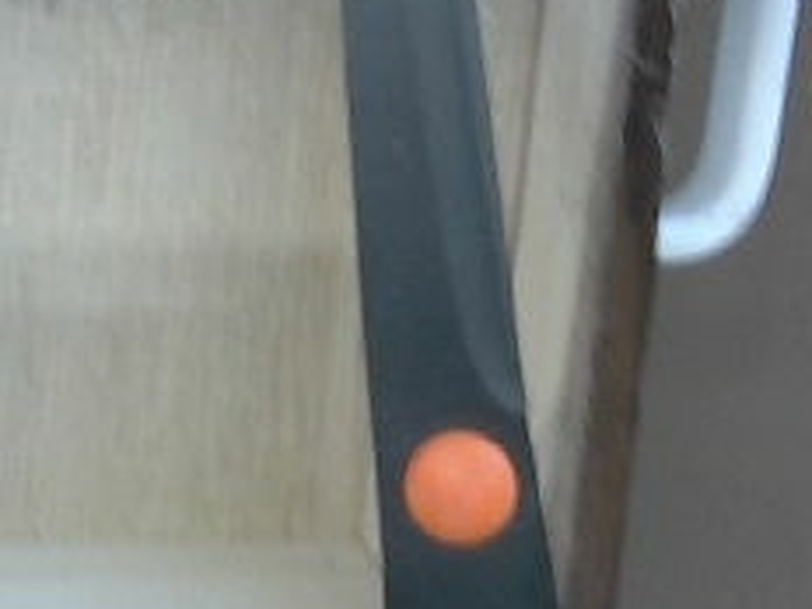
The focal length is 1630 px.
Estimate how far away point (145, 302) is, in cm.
29.2
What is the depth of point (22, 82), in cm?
27.9
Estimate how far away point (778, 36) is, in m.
0.273
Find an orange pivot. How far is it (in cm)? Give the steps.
Pixel: (463, 491)
Edge pixels: (462, 428), (462, 544)
Size in pixels = 544 - 428 = 116 px
Actual size: about 1.0 cm
Distance from the camera = focal length * actual size / size in pixels = 1630 * 1.0 / 116 = 14.1 cm
